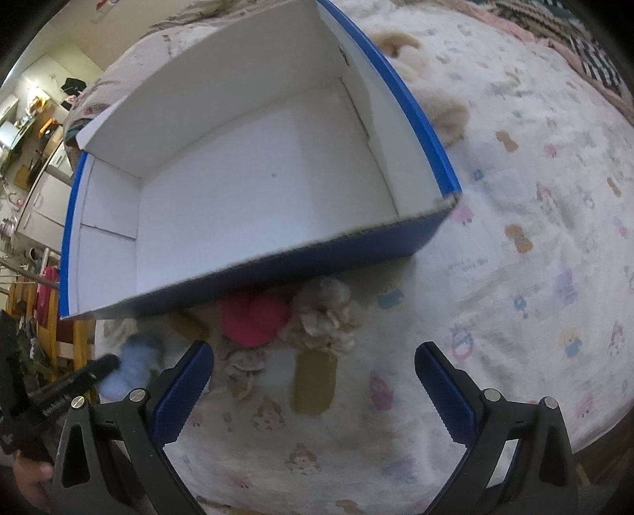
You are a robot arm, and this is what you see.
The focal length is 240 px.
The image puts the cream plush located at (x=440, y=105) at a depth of 15 cm.
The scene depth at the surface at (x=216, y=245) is 23 cm.
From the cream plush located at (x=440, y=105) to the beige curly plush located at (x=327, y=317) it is 20 cm.
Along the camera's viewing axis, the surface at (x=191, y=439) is 18 cm out.
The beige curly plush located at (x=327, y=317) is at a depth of 15 cm.
